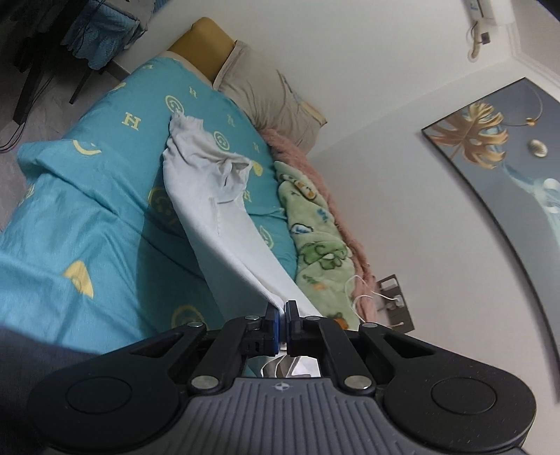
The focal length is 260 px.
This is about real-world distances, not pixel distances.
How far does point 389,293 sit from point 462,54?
1619 mm

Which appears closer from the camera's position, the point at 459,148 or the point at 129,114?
the point at 129,114

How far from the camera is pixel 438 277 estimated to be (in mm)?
922

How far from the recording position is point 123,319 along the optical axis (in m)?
0.28

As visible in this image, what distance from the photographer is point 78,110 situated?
72.1 centimetres

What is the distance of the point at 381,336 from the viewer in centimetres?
8.6

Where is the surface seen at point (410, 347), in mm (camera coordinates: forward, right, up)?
(77, 44, -36)

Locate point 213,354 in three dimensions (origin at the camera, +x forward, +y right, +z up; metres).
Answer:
(0.073, -0.022, -0.034)

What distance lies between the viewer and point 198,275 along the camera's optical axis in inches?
17.30

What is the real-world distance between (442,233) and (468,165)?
38.8 cm

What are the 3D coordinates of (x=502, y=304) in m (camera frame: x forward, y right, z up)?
(0.707, 0.825, -0.228)

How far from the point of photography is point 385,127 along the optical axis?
1413mm

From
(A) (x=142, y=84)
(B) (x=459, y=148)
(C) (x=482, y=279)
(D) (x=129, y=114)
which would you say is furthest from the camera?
(B) (x=459, y=148)

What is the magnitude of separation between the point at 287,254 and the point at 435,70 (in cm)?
152.0

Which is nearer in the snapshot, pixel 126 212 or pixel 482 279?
pixel 126 212

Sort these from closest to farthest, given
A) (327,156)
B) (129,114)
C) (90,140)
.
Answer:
1. (90,140)
2. (129,114)
3. (327,156)

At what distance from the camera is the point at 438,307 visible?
87.4cm

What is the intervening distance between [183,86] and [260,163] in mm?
438

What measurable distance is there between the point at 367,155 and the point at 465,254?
813 mm

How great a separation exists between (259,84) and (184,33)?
0.45 metres

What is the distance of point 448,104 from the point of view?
1186 millimetres

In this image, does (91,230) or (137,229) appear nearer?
(91,230)

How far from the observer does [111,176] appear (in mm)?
357
